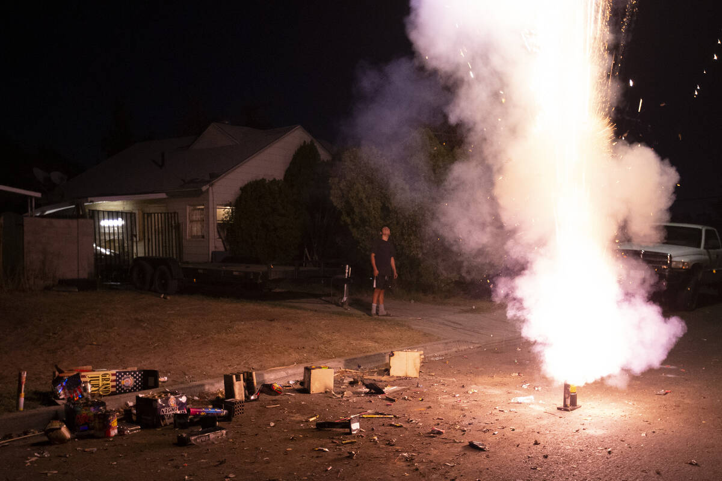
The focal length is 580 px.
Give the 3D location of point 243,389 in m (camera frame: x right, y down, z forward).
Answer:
(-1.33, 1.70, 6.62)

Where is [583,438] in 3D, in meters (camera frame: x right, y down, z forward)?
(2.04, 1.81, 5.31)

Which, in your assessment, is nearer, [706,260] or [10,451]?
[10,451]

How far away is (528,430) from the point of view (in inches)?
219

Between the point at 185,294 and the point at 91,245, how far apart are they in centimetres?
271

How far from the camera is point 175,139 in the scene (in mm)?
28609

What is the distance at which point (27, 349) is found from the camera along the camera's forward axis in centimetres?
784

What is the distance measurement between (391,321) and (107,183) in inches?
711

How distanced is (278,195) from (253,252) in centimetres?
215

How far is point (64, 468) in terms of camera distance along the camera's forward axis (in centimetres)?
457

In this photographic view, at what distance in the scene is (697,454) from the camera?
4.87 m

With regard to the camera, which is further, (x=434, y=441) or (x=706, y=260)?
(x=706, y=260)

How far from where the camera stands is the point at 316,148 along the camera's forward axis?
886 inches

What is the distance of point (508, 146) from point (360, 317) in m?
4.56

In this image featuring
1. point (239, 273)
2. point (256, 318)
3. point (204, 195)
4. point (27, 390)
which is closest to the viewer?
point (27, 390)

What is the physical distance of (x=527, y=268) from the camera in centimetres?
1016

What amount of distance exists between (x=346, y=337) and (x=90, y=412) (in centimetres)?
518

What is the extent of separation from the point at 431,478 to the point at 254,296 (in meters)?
12.1

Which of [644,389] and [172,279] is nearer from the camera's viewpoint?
[644,389]

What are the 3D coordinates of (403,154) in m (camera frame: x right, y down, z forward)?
(1.16, -2.34, 15.88)

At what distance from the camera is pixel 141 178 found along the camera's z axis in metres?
23.8

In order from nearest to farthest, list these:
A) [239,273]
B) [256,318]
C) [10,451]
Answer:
[10,451] < [256,318] < [239,273]

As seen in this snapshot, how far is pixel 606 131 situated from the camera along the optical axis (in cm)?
892
